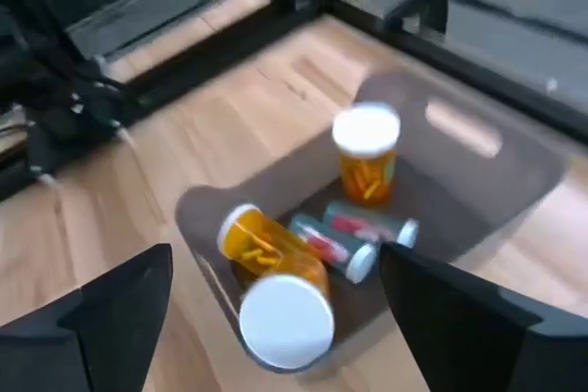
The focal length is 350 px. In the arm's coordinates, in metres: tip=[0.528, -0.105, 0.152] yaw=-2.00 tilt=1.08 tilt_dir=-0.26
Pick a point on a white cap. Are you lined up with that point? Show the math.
White cap: pixel (286, 316)
Going straight down, the gripper lands at: (317, 330)
Error right in the image ≈ -0.012 m
Error up in the image ≈ 0.005 m
Image right, in the arm's axes = (cos(yaw), sin(yaw)) = (cos(-2.00), sin(-2.00)) = (-0.416, -0.909)
Image up, in the arm's axes = (-sin(yaw), cos(yaw)) = (0.909, -0.416)
Move = error right × image right + error up × image up = -0.012 × (-0.416, -0.909) + 0.005 × (0.909, -0.416) = (0.010, 0.009) m
New position = tip + move = (0.528, -0.105) + (0.010, 0.009) = (0.538, -0.096) m
Distance to move = √(0.010² + 0.009²) = 0.013 m
Lined up (within 0.02 m)? 0.013 < 0.02, so yes
